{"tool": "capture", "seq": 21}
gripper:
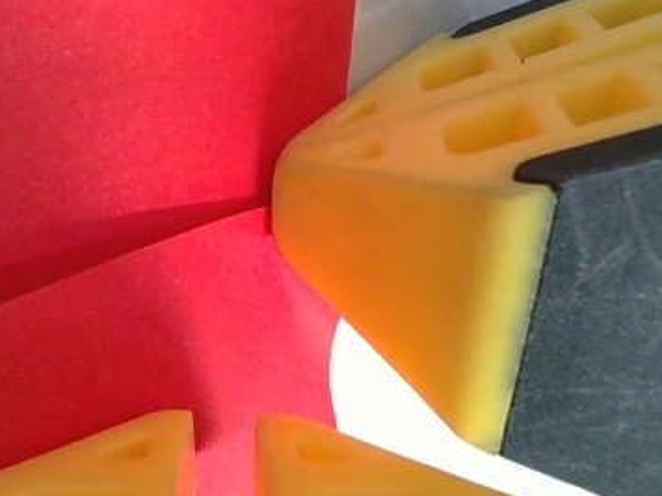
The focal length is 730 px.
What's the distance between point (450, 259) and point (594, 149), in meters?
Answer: 0.016 m
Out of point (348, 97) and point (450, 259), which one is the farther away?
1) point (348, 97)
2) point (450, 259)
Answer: 1
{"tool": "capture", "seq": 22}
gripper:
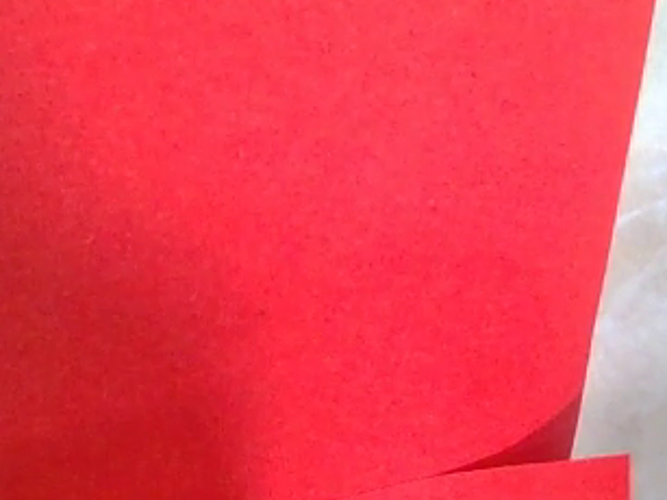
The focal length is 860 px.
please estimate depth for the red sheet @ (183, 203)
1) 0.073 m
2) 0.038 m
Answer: 1
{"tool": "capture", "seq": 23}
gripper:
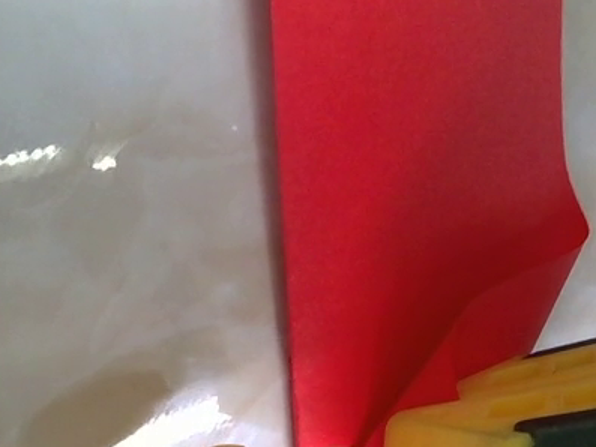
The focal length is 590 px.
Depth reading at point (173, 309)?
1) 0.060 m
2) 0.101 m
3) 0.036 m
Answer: 2
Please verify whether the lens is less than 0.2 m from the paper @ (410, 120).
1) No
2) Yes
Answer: 2
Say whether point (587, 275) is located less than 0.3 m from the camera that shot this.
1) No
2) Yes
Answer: 2
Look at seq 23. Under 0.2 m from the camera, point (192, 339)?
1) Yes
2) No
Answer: 1
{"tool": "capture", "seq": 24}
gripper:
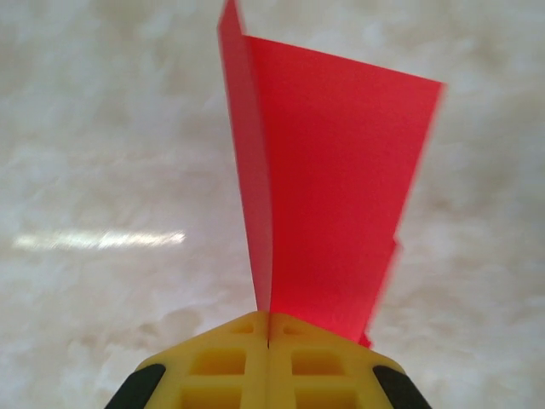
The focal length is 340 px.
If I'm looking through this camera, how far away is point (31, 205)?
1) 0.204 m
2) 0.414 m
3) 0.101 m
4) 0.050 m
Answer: 1
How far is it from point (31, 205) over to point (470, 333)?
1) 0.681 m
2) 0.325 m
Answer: 2
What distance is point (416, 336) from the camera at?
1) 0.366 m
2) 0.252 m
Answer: 2
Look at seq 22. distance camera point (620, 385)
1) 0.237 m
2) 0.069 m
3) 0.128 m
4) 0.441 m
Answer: 3
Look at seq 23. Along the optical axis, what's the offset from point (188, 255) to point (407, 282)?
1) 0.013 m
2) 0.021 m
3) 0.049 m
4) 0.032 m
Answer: 4
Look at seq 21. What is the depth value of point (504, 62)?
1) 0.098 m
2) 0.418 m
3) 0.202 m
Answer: 1
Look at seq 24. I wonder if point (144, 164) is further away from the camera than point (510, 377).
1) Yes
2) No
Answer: 2
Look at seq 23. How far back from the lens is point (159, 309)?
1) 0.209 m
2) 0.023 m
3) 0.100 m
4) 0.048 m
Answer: 3
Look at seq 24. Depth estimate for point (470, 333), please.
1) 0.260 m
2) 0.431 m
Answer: 1
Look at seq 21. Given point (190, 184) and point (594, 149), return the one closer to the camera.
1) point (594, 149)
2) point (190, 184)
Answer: 1
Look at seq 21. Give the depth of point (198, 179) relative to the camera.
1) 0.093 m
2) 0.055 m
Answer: 1
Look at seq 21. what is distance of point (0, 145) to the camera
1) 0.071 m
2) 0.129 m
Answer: 1
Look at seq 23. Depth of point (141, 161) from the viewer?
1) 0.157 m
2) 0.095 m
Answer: 2
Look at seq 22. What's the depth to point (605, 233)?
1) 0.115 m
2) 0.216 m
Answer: 1
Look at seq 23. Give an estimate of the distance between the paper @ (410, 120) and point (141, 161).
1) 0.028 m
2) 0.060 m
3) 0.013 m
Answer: 2
